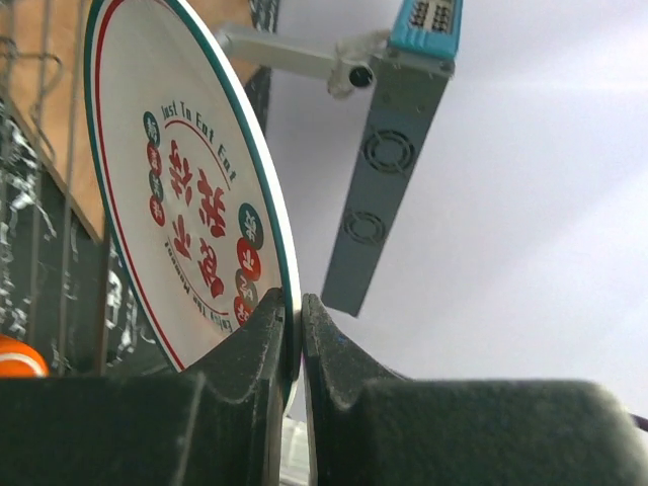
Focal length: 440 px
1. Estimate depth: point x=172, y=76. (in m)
0.145 m.
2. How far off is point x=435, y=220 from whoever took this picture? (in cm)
78.2 cm.
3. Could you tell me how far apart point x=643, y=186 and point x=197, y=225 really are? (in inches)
30.0 in.
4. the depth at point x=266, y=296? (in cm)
13.1 cm.
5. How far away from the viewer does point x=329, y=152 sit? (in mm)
823 mm.
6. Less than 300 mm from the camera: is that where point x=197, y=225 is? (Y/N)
Y.
